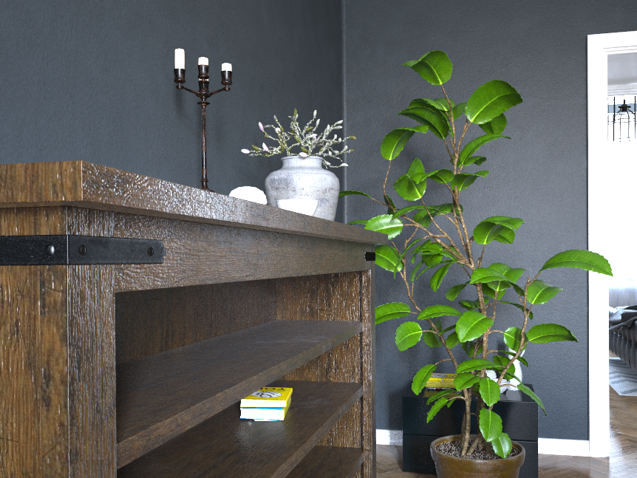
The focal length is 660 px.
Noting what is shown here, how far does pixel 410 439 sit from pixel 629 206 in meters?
5.62

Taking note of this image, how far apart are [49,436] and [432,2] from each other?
3611 mm

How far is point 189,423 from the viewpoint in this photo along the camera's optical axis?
3.31 ft

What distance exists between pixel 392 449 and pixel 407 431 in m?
0.47

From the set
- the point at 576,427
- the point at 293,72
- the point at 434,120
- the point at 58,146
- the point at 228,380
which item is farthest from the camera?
the point at 576,427

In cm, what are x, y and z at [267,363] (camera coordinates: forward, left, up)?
(145, 11, -28)

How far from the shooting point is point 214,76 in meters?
2.11

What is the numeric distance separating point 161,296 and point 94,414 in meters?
0.94

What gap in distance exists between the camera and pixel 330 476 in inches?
82.5

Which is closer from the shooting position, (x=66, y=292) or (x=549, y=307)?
(x=66, y=292)

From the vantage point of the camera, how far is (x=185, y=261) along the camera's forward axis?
37.0 inches

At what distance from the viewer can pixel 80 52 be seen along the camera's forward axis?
1424 millimetres

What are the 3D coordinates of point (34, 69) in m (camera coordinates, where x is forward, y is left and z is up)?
(1.28, 0.54, 0.32)

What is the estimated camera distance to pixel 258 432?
5.69ft

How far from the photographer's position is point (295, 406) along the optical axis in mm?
2039

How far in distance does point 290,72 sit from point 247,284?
1.12m

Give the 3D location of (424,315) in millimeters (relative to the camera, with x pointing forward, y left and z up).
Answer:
(2684, -438, -317)

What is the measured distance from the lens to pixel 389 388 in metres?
3.79

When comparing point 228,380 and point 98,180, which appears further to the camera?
point 228,380

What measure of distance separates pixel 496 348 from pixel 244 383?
8.82 feet

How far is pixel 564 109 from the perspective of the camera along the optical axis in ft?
11.8

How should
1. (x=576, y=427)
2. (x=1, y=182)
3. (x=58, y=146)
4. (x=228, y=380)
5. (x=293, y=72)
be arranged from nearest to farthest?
(x=1, y=182), (x=228, y=380), (x=58, y=146), (x=293, y=72), (x=576, y=427)
